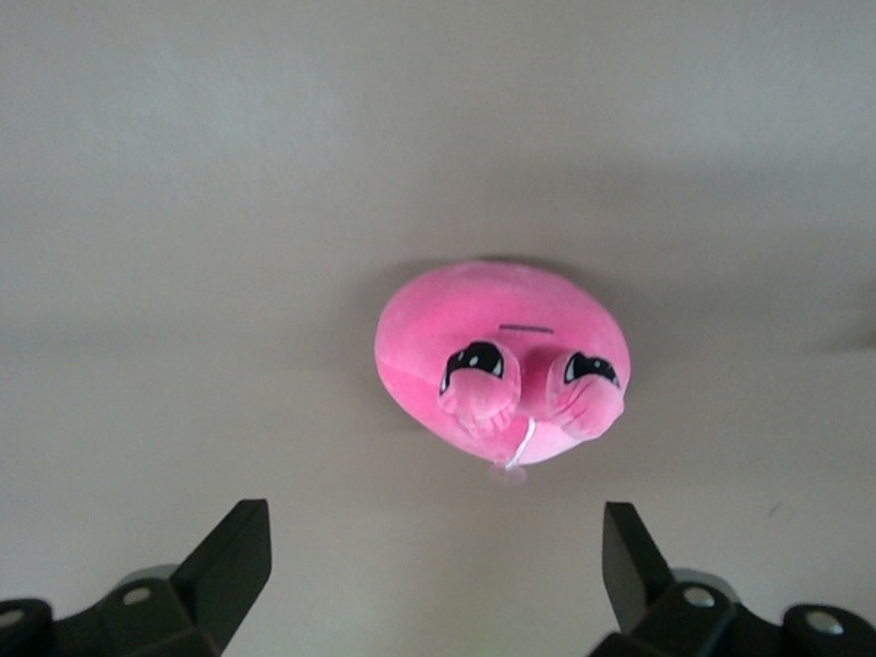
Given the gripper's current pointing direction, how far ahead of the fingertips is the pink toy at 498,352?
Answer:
6.8 inches along the approach axis.
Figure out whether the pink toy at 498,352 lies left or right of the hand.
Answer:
Right.
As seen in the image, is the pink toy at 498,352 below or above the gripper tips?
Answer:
The pink toy at 498,352 appears above the gripper tips in the image.
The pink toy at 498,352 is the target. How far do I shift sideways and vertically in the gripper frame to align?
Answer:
It's 1.0 inches right and 1.1 inches up.
